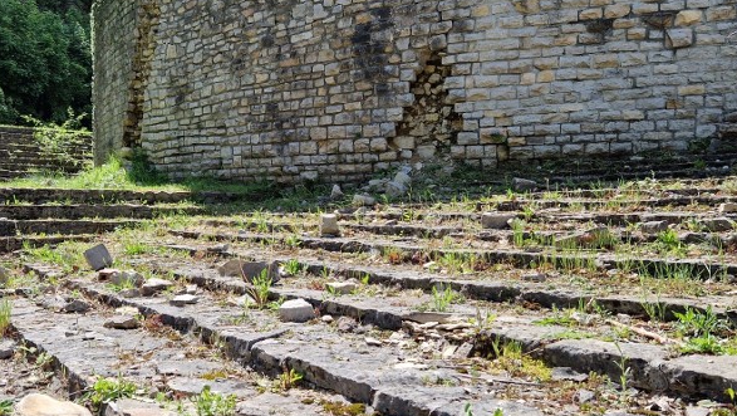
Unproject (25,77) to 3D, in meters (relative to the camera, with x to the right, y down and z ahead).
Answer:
(-12.42, -4.73, 23.90)

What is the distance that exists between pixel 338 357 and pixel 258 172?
310 inches

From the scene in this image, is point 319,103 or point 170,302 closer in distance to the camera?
point 170,302

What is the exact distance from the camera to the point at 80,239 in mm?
6873

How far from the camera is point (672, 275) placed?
3315 millimetres

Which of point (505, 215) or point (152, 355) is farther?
point (505, 215)

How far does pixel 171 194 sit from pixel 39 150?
26.0ft

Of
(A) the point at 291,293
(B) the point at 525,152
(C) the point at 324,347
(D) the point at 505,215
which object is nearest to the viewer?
(C) the point at 324,347

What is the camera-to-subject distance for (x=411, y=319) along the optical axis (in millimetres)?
2825

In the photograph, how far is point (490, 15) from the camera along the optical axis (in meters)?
8.27

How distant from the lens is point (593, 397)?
76.1 inches

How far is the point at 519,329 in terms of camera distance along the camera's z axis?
2538mm

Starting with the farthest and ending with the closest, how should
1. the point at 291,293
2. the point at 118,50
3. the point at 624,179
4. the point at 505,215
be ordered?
the point at 118,50 > the point at 624,179 > the point at 505,215 > the point at 291,293

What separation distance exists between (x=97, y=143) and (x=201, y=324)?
12.5 m

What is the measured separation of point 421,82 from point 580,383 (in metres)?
7.06

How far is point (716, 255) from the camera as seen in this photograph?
360 centimetres

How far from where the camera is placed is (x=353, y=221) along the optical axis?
252 inches

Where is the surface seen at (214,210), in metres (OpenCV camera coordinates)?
(-1.96, 0.03, 8.54)

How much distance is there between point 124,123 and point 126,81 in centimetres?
79

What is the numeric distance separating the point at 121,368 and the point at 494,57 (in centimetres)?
679

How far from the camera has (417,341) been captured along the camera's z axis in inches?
105

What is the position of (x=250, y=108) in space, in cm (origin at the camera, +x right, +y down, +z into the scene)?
(-177, -148, 1005)

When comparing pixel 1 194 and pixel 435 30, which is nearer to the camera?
pixel 1 194
